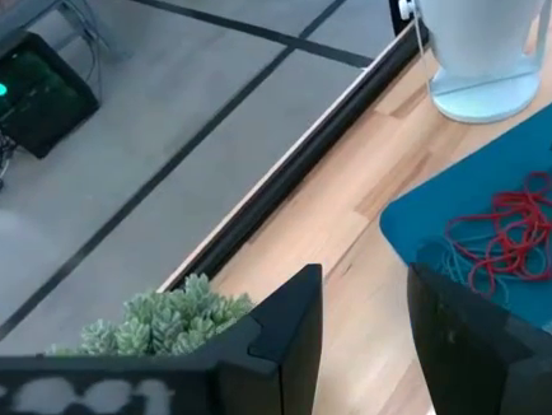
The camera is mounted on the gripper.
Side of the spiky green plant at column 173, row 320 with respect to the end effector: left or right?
Left.

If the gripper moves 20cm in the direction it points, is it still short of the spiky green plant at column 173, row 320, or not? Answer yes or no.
No.

